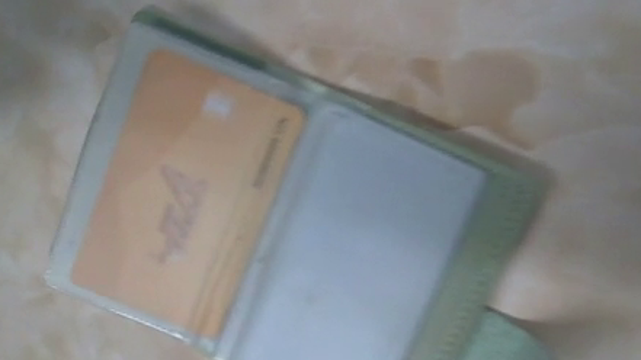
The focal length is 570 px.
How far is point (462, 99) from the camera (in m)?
0.176
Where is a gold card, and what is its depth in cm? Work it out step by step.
Location: (198, 161)
Endpoints: (137, 309), (231, 79)
Size in pixels = √((231 - 137)² + (309 - 79)²) = 248 px
Real size ≈ 8.6 cm
Distance from the camera = focal length · real size / size in pixels = 570 · 8.6 / 248 = 19.8 cm
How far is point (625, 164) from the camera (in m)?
0.162
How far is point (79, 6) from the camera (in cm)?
22.3
